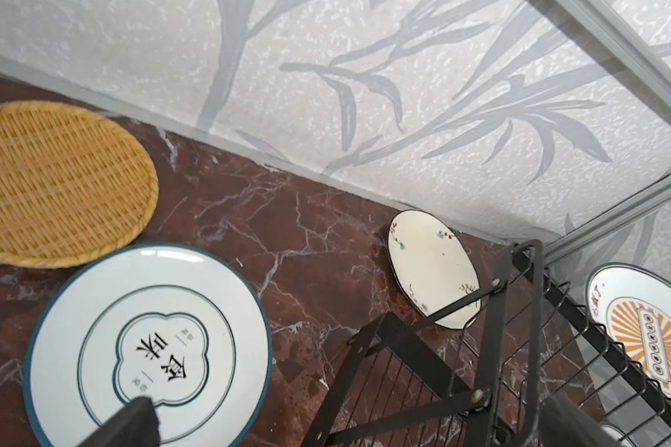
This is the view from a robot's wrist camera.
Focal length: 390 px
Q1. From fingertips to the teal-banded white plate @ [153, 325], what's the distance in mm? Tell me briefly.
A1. It measures 335 mm.

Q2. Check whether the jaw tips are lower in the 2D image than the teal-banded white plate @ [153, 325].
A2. Yes.

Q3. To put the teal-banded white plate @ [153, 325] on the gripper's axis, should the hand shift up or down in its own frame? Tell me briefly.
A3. Move the gripper down.

